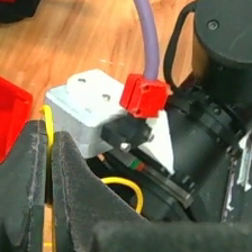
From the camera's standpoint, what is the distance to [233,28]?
273 millimetres

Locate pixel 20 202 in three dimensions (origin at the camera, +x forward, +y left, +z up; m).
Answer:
(0.086, 0.019, -0.014)

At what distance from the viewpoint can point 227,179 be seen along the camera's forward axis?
683 mm

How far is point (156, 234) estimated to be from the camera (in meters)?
0.036

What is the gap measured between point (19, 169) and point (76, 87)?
0.550ft

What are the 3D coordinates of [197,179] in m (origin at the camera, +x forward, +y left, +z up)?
(0.321, -0.043, -0.033)

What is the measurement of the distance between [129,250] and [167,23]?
30.67 inches

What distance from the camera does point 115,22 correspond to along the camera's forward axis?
2.599 ft

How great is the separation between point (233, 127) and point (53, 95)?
0.445 ft

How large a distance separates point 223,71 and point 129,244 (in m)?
0.253

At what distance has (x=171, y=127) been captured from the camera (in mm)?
326

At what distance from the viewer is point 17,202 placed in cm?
8.6

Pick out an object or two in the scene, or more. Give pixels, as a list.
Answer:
- yellow cable [47, 118]

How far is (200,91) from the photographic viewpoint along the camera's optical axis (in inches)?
12.81

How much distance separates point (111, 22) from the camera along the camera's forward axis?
2.599 ft
